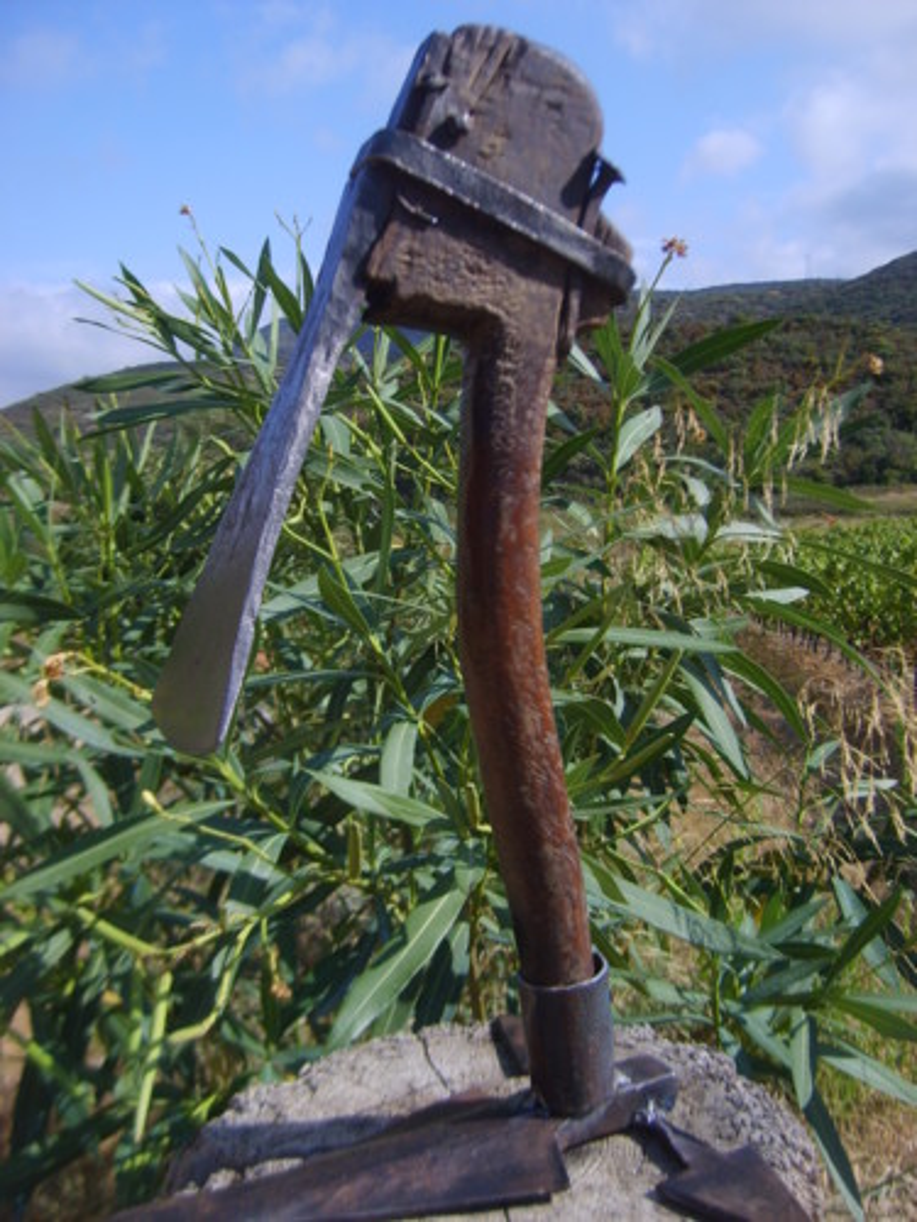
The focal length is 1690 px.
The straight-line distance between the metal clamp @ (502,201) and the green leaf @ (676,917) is 41 cm.
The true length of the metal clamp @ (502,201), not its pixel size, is 10 cm.
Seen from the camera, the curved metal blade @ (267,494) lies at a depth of 58 cm.
